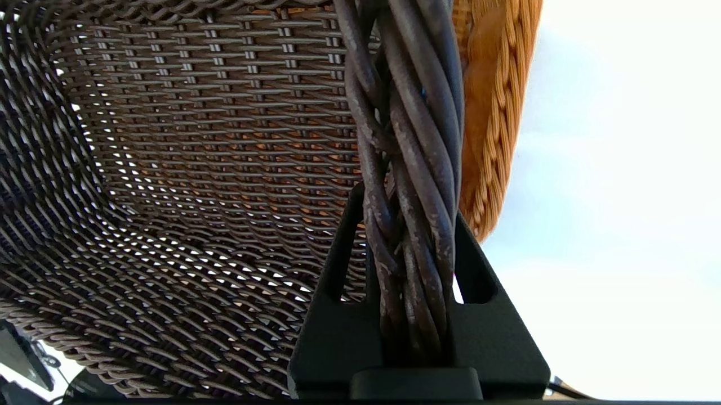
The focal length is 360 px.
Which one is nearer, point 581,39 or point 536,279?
point 581,39

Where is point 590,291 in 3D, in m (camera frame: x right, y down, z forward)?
(0.189, 0.072, 0.298)

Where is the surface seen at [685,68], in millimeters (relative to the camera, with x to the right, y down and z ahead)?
(200, -84, 224)

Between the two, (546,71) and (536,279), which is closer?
(546,71)

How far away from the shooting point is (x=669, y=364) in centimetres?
29.5

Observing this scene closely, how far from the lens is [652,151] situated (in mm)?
245

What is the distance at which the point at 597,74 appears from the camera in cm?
24.2

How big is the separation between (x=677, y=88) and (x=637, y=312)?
172mm

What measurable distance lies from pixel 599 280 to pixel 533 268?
0.161 feet

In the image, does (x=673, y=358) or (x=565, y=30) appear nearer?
(x=565, y=30)

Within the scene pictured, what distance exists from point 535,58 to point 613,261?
0.17m

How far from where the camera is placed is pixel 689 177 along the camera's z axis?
0.24 m

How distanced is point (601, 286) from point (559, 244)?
0.156ft

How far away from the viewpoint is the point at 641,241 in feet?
0.88

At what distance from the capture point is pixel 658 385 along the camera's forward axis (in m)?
0.30

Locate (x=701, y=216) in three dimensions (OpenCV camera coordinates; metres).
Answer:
(0.234, 0.008, 0.248)

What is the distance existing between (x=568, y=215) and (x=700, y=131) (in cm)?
9.4

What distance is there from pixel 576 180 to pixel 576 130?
3.8 centimetres

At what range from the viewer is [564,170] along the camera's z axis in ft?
0.89

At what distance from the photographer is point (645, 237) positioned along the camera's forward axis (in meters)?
0.27

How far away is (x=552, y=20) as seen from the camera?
24.1cm
